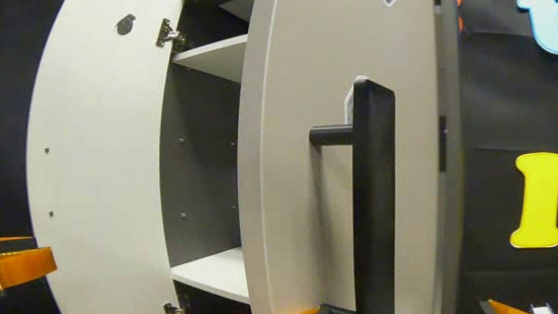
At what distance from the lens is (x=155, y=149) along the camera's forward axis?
1.861 feet

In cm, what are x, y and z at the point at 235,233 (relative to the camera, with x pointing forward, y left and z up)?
(75.9, 11.3, -20.2)

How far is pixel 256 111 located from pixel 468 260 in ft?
2.53

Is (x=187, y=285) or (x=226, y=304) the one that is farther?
(x=226, y=304)

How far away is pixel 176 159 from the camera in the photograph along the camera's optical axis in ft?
2.04

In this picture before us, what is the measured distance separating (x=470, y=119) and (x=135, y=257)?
81.5cm

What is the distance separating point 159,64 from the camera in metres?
0.56

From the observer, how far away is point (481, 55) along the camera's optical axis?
0.69 metres

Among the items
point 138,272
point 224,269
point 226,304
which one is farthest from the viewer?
point 226,304

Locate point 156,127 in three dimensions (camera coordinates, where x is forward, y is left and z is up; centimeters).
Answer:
(56.8, 23.2, 6.0)

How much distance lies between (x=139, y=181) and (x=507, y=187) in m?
0.80

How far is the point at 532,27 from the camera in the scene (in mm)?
609

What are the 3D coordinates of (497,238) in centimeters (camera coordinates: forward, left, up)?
(62.5, -51.4, -23.2)

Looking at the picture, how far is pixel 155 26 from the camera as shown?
539 millimetres

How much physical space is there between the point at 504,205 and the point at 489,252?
144mm

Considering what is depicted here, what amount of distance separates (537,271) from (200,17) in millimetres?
1045

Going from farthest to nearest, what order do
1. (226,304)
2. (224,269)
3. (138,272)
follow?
(226,304)
(224,269)
(138,272)

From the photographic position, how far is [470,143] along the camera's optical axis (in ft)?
2.25

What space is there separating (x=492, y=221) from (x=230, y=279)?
0.61 meters

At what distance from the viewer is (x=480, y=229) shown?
65.1cm

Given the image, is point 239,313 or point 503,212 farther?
point 239,313

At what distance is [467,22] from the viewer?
71.2 centimetres

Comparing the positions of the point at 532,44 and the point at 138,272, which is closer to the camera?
the point at 138,272
